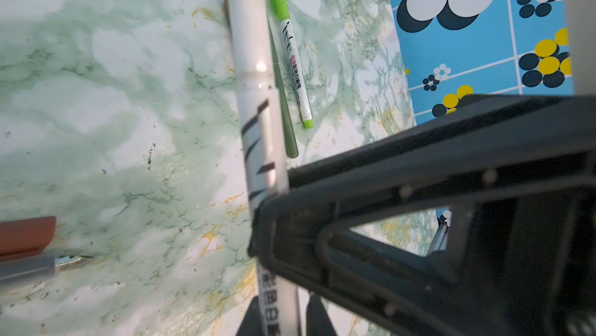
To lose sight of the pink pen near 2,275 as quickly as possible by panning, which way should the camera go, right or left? Right.
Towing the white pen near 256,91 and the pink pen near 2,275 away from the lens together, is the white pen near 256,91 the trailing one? Yes.
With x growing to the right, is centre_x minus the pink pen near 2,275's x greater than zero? Yes.
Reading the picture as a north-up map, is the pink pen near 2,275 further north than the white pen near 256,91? No.
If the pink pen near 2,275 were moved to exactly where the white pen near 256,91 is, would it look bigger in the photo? Yes.
